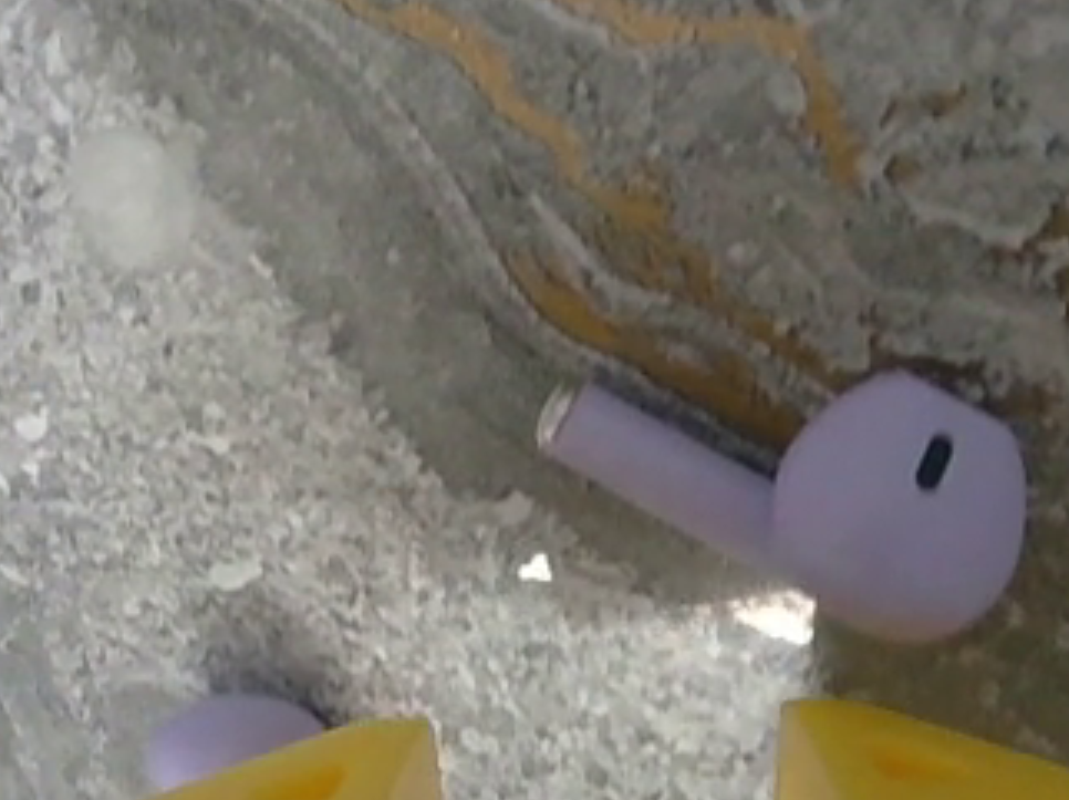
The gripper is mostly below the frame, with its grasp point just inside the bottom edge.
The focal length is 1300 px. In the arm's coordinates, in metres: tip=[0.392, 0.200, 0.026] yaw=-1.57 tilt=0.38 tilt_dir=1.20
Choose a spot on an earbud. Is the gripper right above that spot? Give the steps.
Earbud: pixel (224, 731)
Spot straight below the gripper: (652, 683)
Offset right in the image: about -0.035 m
Offset up in the image: about -0.007 m
Image right, in the arm's axes = (cos(yaw), sin(yaw)) = (cos(-1.57), sin(-1.57)) = (0.001, -1.000)
Image up, in the arm's axes = (-sin(yaw), cos(yaw)) = (1.000, 0.001)
Move = offset right * image right + offset up * image up = -0.035 * (0.001, -1.000) + (-0.007) * (1.000, 0.001) = (-0.007, 0.035) m
Goal = tip + move = (0.392, 0.200) + (-0.007, 0.035) = (0.385, 0.235) m
Length of the move = sqrt((-0.007)^2 + 0.035^2) = 0.036 m
Lined up (within 0.02 m)? 0.036 >= 0.02, so no
